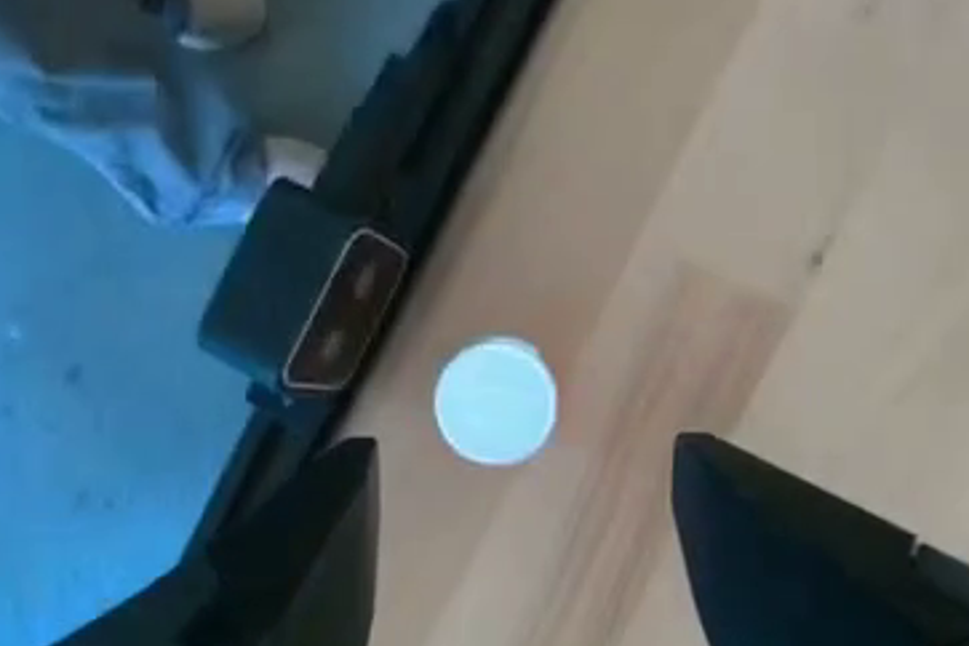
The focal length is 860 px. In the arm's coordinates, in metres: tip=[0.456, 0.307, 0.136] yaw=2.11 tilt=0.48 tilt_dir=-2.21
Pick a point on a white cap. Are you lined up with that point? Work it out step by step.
White cap: pixel (497, 396)
Spot straight below the gripper: (588, 430)
Gap right in the picture ≈ -0.017 m
Gap up in the picture ≈ 0.009 m
Picture right, in the arm's axes = (cos(yaw), sin(yaw)) = (cos(2.11), sin(2.11)) = (-0.513, 0.858)
Picture up, in the arm's axes = (-sin(yaw), cos(yaw)) = (-0.858, -0.513)
Move = gap right × picture right + gap up × picture up = -0.017 × (-0.513, 0.858) + 0.009 × (-0.858, -0.513) = (0.001, -0.019) m
New position = tip + move = (0.456, 0.307) + (0.001, -0.019) = (0.457, 0.288) m
Length of the move = √(0.001² + (-0.019)²) = 0.019 m
Lined up (within 0.02 m)? 0.019 < 0.02, so yes
